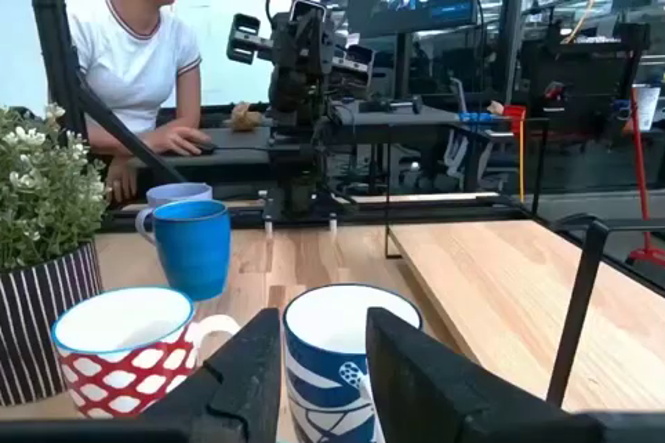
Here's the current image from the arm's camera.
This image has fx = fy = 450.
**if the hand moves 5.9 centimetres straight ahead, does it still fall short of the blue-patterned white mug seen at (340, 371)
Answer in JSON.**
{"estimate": true}

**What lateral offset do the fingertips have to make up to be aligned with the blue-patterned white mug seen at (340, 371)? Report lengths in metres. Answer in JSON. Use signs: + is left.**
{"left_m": -0.017}

